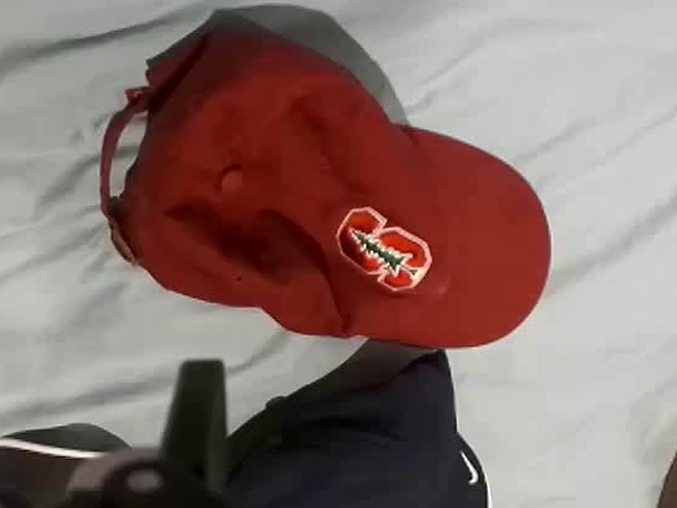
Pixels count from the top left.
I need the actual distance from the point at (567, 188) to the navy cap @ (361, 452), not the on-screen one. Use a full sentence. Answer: The estimated distance from the navy cap @ (361, 452) to the point at (567, 188) is 20.5 cm.
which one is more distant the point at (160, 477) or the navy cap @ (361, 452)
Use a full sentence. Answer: Of the point at (160, 477) and the navy cap @ (361, 452), the more distant from the viewpoint is the navy cap @ (361, 452).
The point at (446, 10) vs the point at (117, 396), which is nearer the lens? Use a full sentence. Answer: In this photo, of the point at (446, 10) and the point at (117, 396), the one closer to the camera is the point at (446, 10).
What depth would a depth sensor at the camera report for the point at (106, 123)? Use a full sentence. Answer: The point at (106, 123) appears at a camera distance of 49.8 cm.
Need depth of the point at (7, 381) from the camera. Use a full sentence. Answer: The depth of the point at (7, 381) is 56.9 cm.
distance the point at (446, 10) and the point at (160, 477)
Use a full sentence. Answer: A string stretched from the point at (446, 10) to the point at (160, 477) would measure 42.3 cm.
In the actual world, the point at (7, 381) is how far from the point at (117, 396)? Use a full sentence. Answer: Between the point at (7, 381) and the point at (117, 396), the distance is 7.0 cm.
